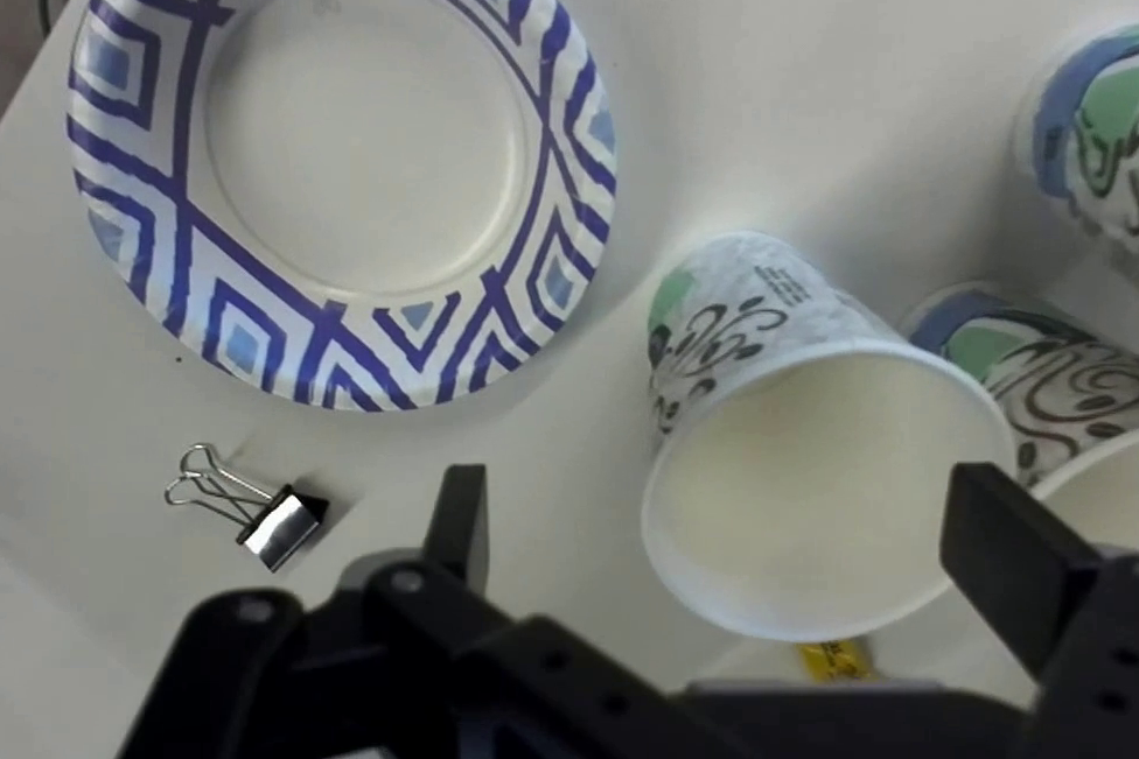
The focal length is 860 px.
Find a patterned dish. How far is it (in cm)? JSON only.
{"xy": [361, 348], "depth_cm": 27.9}
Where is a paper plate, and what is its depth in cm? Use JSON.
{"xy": [346, 155], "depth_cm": 26.7}
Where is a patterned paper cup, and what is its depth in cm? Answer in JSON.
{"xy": [817, 578], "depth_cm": 22.5}
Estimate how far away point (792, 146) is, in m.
0.272
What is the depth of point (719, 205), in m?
0.281
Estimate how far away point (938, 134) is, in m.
0.273
